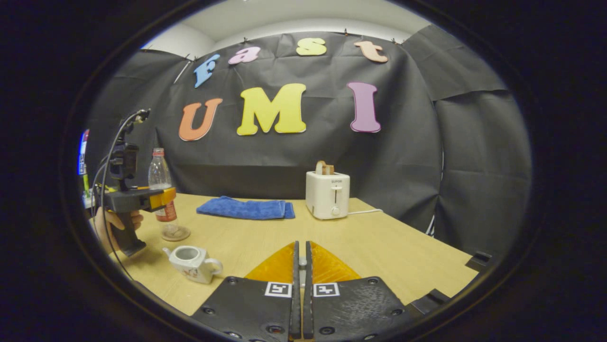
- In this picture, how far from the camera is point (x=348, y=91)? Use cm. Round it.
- roughly 65 centimeters
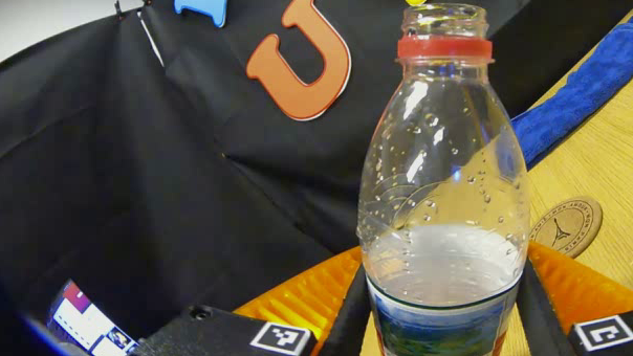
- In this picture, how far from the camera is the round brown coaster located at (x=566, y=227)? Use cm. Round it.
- roughly 23 centimeters
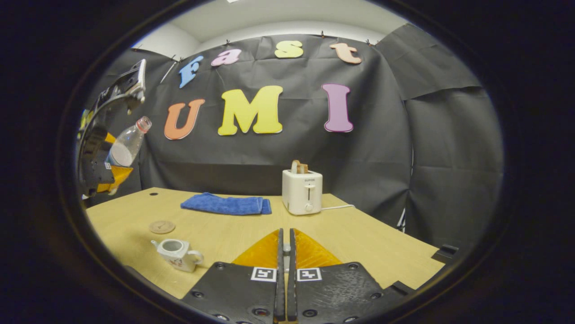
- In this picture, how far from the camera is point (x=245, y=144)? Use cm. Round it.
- roughly 71 centimeters
